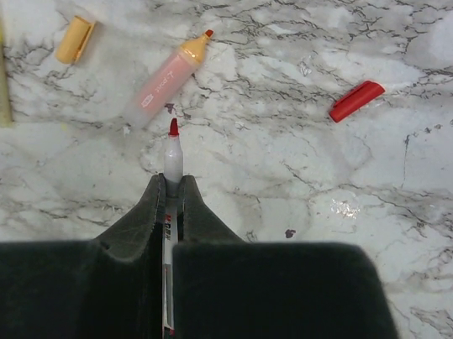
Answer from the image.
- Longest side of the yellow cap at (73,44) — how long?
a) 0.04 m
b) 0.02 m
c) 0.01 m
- a
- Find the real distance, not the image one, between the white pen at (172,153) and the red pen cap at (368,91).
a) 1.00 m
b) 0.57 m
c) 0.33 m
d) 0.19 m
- d
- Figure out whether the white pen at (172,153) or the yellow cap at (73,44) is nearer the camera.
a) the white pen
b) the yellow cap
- a
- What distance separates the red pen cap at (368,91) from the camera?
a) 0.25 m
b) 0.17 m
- a
